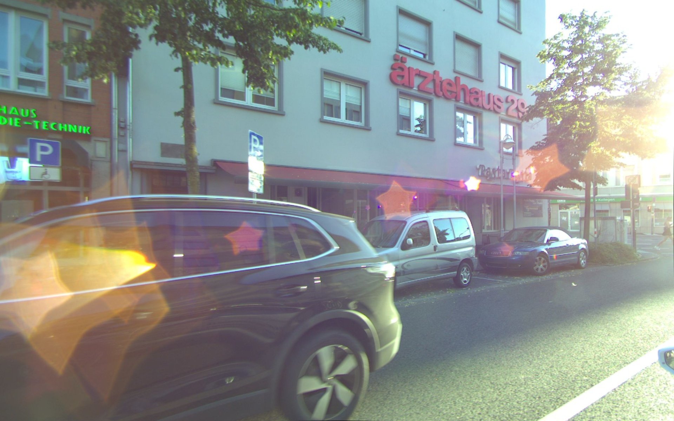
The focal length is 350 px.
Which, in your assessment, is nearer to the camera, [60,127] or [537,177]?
[60,127]

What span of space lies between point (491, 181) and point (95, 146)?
1524cm

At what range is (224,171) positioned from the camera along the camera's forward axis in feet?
31.4

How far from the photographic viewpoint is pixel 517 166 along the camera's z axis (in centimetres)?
1789

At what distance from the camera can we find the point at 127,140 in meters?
8.22

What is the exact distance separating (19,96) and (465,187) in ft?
41.0

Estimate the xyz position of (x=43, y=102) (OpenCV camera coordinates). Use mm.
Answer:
(-6378, -2287, 7440)

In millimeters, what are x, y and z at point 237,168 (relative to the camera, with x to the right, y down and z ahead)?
(-2488, -1036, 8443)

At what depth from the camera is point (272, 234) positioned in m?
3.86

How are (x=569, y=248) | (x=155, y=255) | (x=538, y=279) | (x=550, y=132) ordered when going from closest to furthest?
(x=155, y=255), (x=538, y=279), (x=569, y=248), (x=550, y=132)

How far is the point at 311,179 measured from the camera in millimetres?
8857

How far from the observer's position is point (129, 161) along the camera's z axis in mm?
8149

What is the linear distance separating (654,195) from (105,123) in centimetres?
4688

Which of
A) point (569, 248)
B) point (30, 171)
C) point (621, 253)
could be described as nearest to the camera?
point (30, 171)

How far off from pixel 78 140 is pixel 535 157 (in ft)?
53.5

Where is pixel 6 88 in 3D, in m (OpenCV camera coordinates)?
(-6.81, -2.45, 7.07)

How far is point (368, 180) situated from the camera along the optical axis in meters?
9.85

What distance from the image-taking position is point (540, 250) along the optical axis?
1016 cm

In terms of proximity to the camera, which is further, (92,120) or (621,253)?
(621,253)

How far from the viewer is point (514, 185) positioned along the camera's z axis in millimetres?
16589

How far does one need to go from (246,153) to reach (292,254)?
2.84 m

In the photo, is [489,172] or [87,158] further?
[489,172]

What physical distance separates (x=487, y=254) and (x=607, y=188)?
37.5 metres
